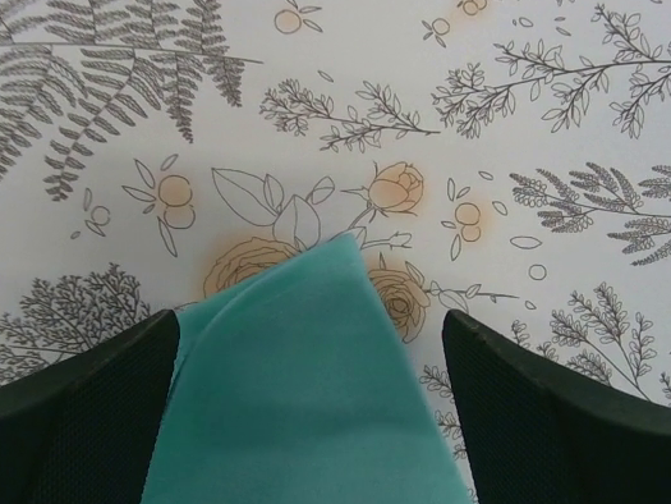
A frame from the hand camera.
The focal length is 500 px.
1. Range to the point at [557, 100]? Roughly is fine. Answer in a sentence.
The camera is 18 cm from the point at [557, 100].
2. Say how far the point at [341, 62] is from the point at [439, 33]. Roughly is fine. Answer in a sentence.
It comes to 4 cm.
3. Can you estimate how far the point at [557, 100] is from the point at [414, 398]? Roughly is fine. Tell me briefly.
Roughly 11 cm.
4. Determine whether the point at [439, 33] or the point at [635, 439] is closer to the camera. Answer in a sentence.
The point at [635, 439] is nearer the lens.
5. what's the real distance the point at [191, 494] to the point at [161, 233]
Roughly is fine. Tell me briefly.
Best guess: 8 cm.
6. How far back from the lens is the point at [341, 62]? Roughly is fine. Answer in a sentence.
The camera is 17 cm from the point at [341, 62].
7. Along the viewing direction, how far away is the point at [191, 494]? Roughly is fine. Answer in a sentence.
I'd estimate 16 cm.
